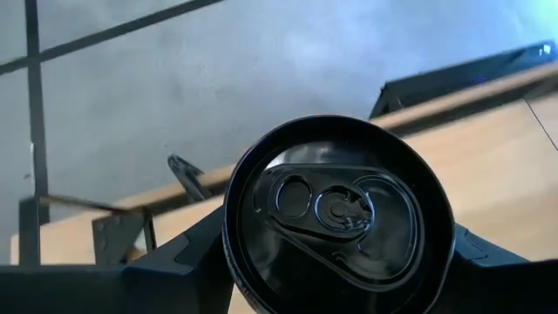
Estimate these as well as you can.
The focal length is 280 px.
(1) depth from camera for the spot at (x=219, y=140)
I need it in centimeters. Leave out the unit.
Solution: 134.7
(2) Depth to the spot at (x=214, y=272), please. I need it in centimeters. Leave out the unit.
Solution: 7.0
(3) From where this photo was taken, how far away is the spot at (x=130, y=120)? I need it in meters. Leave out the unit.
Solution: 1.429
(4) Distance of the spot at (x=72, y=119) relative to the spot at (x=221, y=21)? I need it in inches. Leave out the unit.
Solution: 37.3
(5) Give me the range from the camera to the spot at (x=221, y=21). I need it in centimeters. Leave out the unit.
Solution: 154.8
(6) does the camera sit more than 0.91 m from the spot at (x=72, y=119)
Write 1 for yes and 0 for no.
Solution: 1
